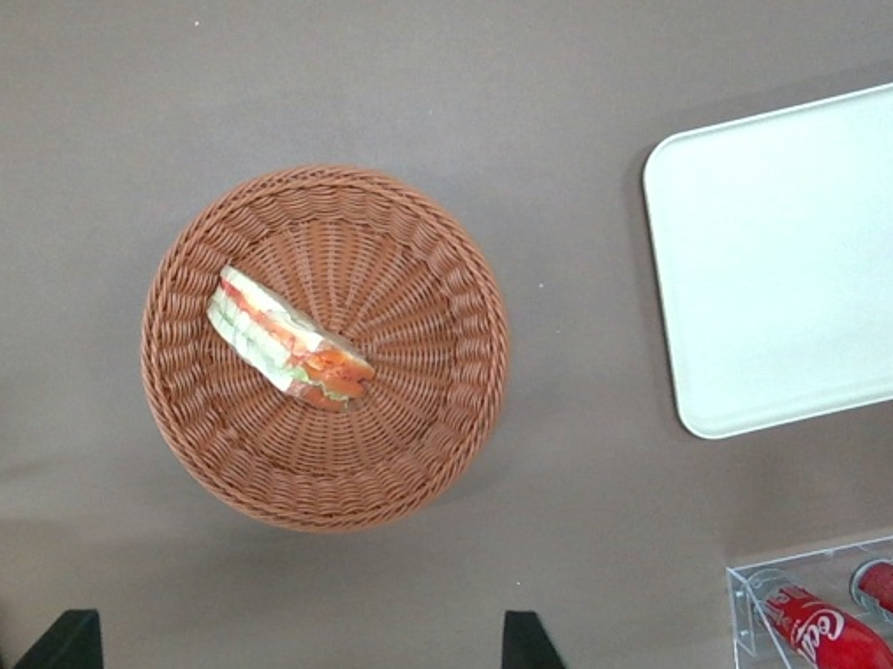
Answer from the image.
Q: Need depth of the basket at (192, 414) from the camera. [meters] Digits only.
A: 0.573
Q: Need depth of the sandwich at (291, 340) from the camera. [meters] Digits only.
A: 0.477
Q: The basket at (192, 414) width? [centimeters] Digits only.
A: 29.1
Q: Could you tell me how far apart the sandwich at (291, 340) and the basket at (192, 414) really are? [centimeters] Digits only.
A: 14.3
